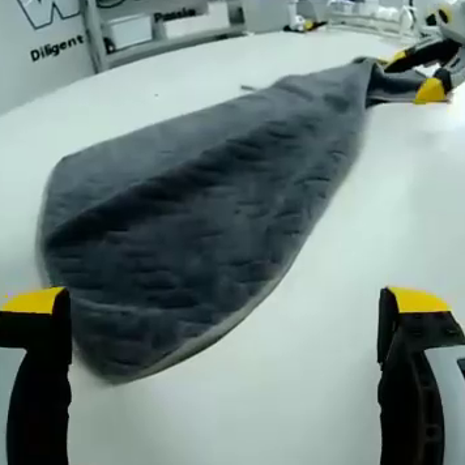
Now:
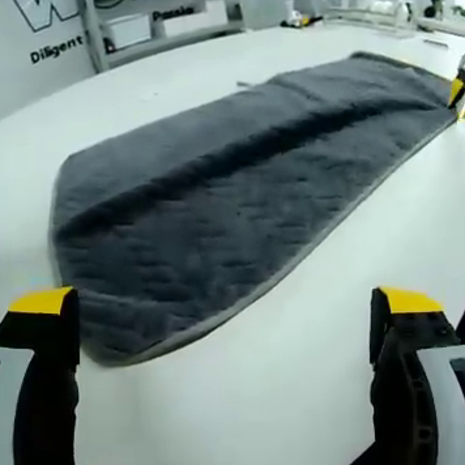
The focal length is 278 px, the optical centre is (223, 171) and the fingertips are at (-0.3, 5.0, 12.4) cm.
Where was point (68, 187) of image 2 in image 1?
[59, 192]
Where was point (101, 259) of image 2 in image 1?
[95, 267]
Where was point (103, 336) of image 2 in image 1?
[106, 348]
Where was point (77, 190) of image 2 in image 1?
[68, 196]
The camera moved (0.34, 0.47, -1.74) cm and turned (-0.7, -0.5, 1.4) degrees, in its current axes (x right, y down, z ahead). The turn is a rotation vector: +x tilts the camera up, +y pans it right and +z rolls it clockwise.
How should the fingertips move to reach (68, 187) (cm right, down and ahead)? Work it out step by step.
Match in image 1: (59, 192)
Lens distortion: too large to triangulate
Estimated depth: about 29.3 cm
Right of the camera: about -18.3 cm
Down from the camera: about 1.9 cm
Offset = (right, down, depth) - fingertips = (-18.3, 1.9, 29.3) - (-0.3, 5.0, 12.4) = (-18.0, -3.1, 16.9) cm
Would closing now pinch that exact spot? no
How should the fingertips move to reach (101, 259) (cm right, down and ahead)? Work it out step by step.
Match in image 1: (95, 267)
Lens distortion: too large to triangulate
Estimated depth: about 19.6 cm
Right of the camera: about -9.6 cm
Down from the camera: about 6.9 cm
Offset = (right, down, depth) - fingertips = (-9.6, 6.9, 19.6) - (-0.3, 5.0, 12.4) = (-9.3, 1.9, 7.2) cm
Would closing now pinch that exact spot? no
